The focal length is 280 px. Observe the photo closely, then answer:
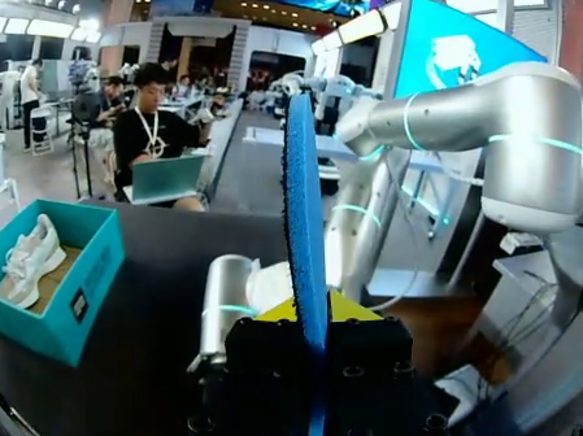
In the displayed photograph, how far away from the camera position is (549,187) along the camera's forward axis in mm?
171

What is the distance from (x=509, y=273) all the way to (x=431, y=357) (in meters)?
0.737

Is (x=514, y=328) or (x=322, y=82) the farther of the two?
(x=322, y=82)

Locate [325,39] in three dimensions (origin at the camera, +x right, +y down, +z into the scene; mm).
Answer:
(716, -4185, 5459)

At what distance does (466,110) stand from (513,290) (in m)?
0.961

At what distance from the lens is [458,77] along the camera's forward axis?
1112 mm

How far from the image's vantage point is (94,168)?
277.1 cm

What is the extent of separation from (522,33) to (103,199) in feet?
15.125

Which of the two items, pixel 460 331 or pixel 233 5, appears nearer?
pixel 460 331

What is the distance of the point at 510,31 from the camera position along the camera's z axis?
1108mm

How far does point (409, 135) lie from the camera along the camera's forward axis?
0.380 meters

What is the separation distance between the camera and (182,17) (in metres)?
5.002

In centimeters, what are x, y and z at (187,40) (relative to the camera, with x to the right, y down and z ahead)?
(-268.0, -418.9, 534.7)

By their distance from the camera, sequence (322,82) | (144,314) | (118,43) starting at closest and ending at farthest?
1. (144,314)
2. (322,82)
3. (118,43)

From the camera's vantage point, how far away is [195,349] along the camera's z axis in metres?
0.463

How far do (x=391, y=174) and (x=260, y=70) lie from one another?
6496mm

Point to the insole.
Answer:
[303, 221]

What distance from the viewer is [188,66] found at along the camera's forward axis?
5.617 metres
